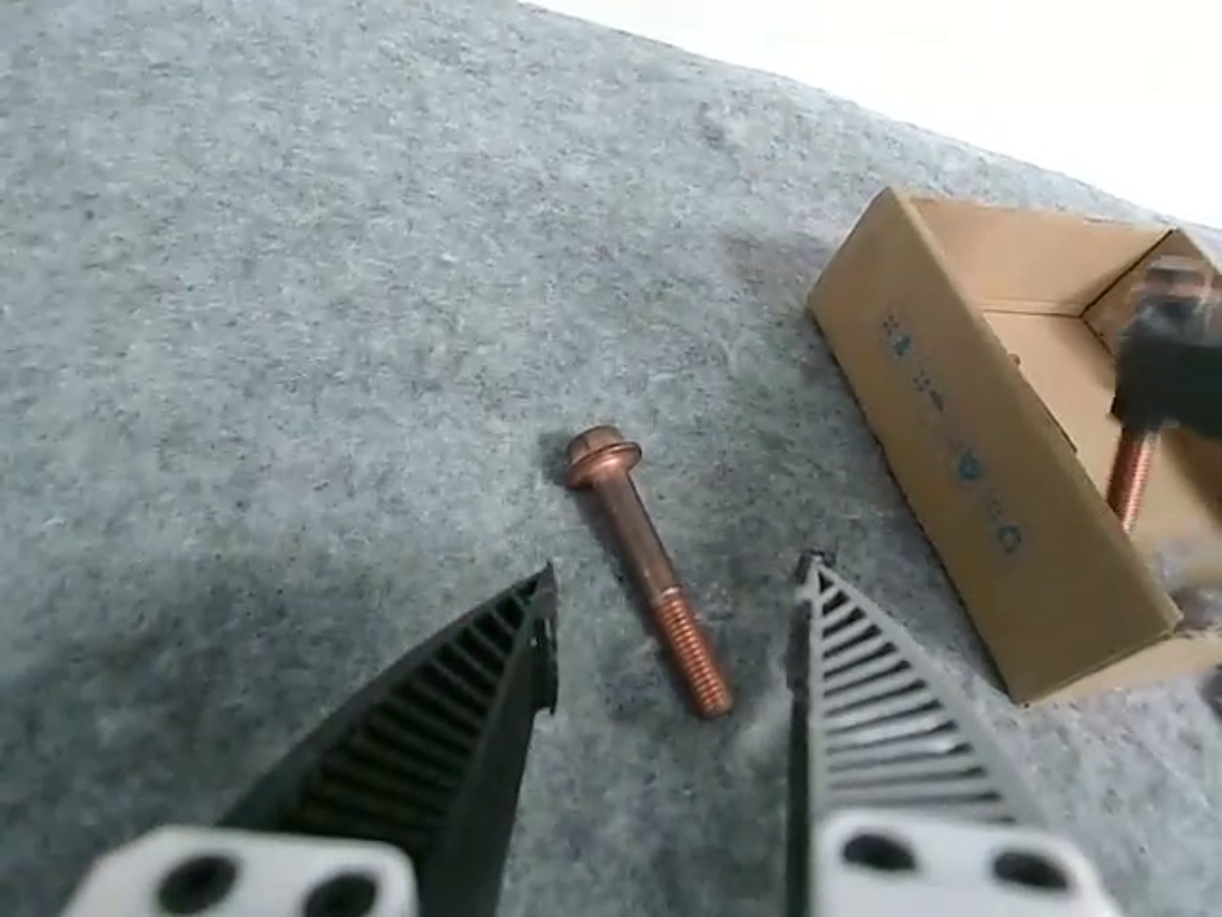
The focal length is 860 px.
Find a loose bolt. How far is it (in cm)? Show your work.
Position in the image: (646, 564)
Edge pixels: (589, 428), (697, 714)
Size in the image = √((697 − 589)² + (714 − 428)²) = 306 px
True size ≈ 7.7 cm
Distance = focal length × true size / size in the image = 860 × 7.7 / 306 = 21.6 cm
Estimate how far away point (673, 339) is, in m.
0.29
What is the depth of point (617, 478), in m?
0.23
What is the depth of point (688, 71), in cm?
41.8
